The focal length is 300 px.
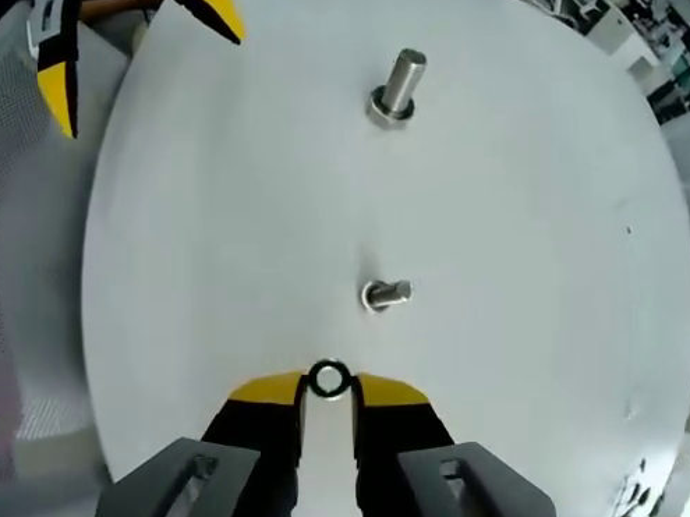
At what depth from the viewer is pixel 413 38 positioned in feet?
0.799

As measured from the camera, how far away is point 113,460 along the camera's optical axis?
0.134 meters

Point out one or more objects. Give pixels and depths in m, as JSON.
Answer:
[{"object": "small washer", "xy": [329, 379], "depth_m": 0.129}, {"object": "small upright bolt", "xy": [385, 296], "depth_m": 0.156}, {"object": "large upright bolt", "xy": [399, 87], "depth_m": 0.173}]

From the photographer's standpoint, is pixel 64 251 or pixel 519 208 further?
pixel 519 208

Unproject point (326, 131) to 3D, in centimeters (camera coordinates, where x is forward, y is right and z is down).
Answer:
(20.5, -1.2, -9.4)

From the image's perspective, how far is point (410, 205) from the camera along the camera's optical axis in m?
0.203

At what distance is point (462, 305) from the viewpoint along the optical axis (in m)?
0.196

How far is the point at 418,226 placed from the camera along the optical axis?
0.660 feet

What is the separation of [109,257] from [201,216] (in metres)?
0.080

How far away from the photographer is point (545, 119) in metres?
0.254

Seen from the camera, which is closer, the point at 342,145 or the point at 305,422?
the point at 305,422

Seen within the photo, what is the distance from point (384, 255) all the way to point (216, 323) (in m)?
0.116

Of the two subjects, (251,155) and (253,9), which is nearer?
(251,155)

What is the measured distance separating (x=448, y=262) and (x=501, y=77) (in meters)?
0.236

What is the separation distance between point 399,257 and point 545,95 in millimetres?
305

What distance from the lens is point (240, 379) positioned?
165 millimetres

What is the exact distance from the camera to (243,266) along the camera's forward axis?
0.178m

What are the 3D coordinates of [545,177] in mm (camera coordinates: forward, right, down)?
(234, 199, -75)
